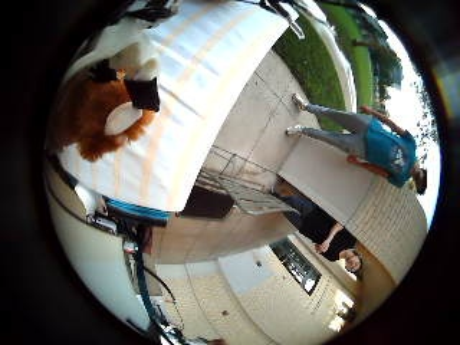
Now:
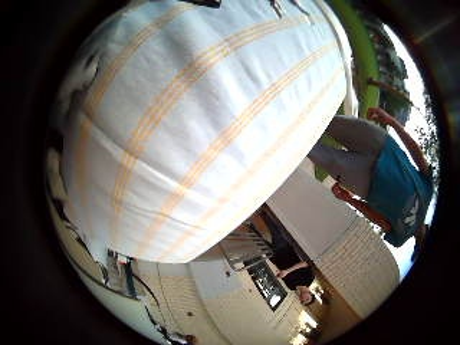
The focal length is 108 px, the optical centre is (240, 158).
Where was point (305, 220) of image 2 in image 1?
[326, 184]
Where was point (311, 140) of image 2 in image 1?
[270, 30]
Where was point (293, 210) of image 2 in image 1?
[311, 176]
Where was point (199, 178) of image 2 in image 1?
[173, 39]
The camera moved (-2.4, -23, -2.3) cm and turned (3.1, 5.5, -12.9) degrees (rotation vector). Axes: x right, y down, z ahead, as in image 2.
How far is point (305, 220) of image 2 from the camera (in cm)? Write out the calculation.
In image 1: (326, 184)
Lens distortion: too large to triangulate
Depth ≈ 113.8 cm
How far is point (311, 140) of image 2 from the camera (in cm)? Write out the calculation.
In image 1: (270, 30)
Lens distortion: too large to triangulate
Depth ≈ 19.0 cm
